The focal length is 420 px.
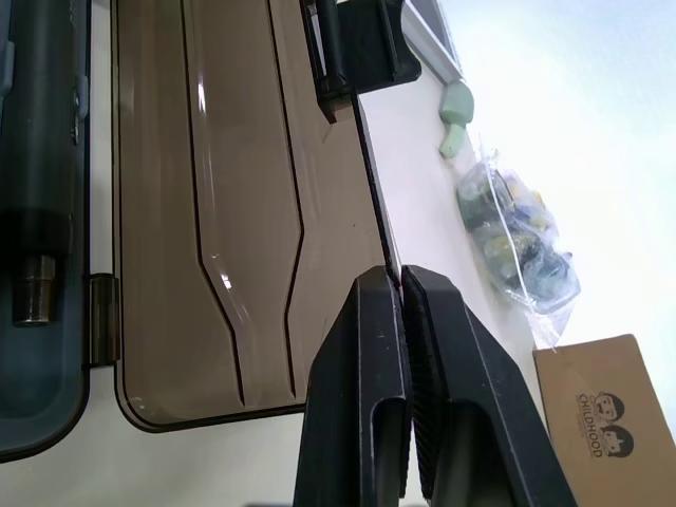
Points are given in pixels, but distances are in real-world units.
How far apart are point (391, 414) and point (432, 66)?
1.809 ft

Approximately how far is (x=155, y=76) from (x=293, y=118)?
0.06 m

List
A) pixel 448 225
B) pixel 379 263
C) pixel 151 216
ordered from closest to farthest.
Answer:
pixel 379 263 → pixel 151 216 → pixel 448 225

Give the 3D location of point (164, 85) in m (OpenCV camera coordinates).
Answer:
(-0.059, -0.059, 0.146)

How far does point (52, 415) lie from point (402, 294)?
0.11 metres

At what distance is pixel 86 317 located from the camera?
0.13m

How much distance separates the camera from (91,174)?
15.3cm

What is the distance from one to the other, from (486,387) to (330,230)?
0.07 meters

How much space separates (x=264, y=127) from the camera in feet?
0.43

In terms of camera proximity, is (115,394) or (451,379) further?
(115,394)

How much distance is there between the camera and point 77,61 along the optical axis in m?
0.15

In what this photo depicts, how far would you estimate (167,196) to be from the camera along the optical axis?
0.463ft

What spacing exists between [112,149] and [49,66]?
0.03m

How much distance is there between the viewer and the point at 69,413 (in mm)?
120

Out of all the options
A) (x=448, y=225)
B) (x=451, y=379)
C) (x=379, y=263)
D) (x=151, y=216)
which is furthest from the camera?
(x=448, y=225)

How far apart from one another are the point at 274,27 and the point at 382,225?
77mm

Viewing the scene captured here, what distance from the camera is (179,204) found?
139 millimetres

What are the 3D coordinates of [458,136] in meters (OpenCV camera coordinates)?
(0.153, -0.141, 0.505)

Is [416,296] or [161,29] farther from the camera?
[161,29]

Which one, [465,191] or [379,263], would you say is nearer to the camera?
[379,263]

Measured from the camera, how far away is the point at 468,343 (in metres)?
0.07

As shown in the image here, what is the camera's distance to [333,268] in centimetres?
11.4

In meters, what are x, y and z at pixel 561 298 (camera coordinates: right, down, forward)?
(0.275, 0.054, 0.499)
